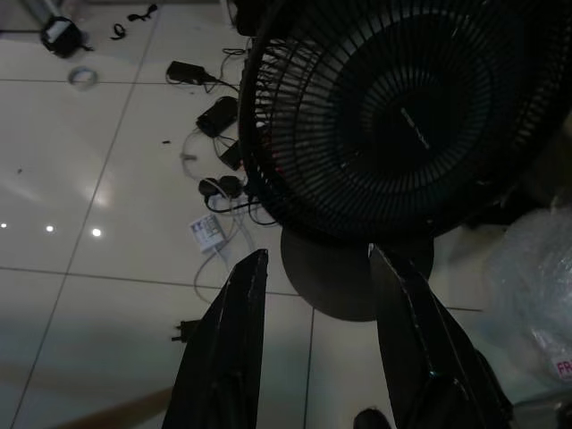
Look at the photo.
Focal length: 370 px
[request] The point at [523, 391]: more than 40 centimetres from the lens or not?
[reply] Yes
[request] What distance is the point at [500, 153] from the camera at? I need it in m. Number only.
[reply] 0.409
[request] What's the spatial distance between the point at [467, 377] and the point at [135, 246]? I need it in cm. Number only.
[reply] 86.5
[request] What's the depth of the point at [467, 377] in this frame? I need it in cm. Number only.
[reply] 6.7
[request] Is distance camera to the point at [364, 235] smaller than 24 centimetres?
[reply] No
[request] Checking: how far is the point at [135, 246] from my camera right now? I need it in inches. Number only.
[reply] 32.9
